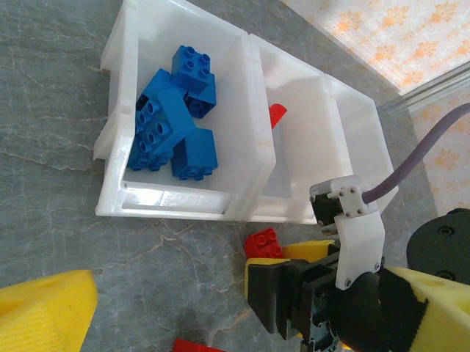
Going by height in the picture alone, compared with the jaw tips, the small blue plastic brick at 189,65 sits higher.
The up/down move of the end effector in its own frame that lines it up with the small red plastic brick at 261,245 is 12 cm down.
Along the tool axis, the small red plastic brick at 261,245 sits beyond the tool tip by 16 cm.
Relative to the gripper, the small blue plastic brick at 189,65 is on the left.
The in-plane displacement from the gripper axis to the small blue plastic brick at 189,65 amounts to 4 cm left and 5 cm up.
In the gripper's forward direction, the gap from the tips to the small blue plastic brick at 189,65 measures 21 cm.
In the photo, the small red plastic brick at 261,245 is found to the right of the gripper.
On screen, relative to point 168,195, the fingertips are lower.
